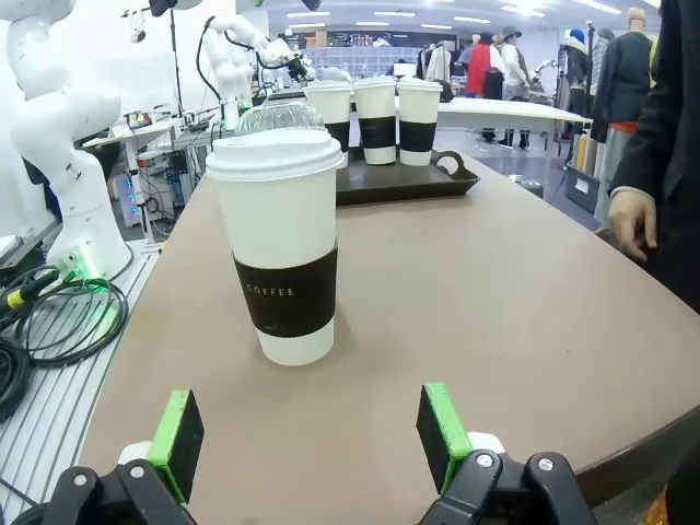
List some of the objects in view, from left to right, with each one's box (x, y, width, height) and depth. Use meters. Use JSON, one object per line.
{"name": "white table", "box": [83, 120, 92, 123], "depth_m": 2.053}
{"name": "white paper coffee cup", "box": [207, 129, 135, 236], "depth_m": 0.217}
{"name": "clear plastic container", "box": [235, 101, 91, 36], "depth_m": 0.332}
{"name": "white paper coffee cup", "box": [304, 81, 48, 87], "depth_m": 0.682}
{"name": "dark brown serving tray", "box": [337, 148, 143, 59], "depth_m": 0.676}
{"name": "white paper coffee cup", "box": [353, 77, 43, 88], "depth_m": 0.692}
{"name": "white table", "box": [438, 97, 154, 71], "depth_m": 1.813}
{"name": "clothed mannequin", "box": [457, 34, 23, 39], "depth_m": 5.462}
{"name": "red garment", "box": [466, 44, 25, 52], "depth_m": 4.952}
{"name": "clothed mannequin", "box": [467, 33, 38, 110], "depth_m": 4.912}
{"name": "clothed mannequin", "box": [499, 26, 30, 123], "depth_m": 4.428}
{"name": "clothed mannequin", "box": [563, 30, 27, 135], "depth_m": 3.349}
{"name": "clothed mannequin", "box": [593, 8, 59, 221], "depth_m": 1.955}

